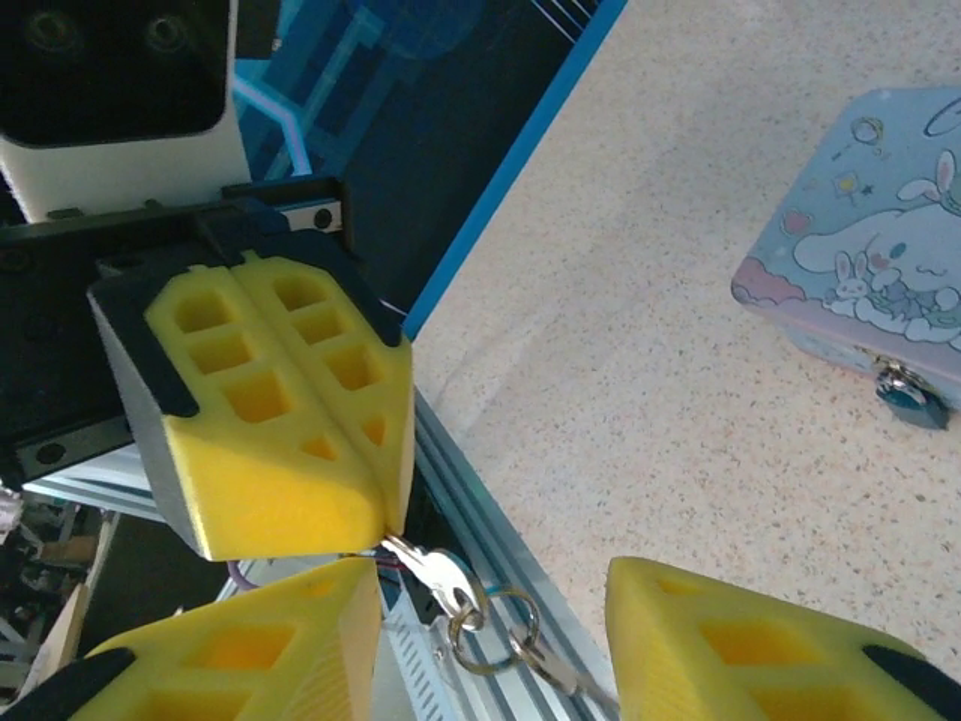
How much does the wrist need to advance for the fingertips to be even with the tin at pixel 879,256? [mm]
About 195 millimeters

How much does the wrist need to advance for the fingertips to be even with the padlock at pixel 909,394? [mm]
About 172 millimeters

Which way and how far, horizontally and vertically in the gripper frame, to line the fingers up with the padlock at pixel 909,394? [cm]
19.8 centimeters right, 6.0 centimeters down

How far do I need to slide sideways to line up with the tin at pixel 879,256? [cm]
18.0 centimeters right

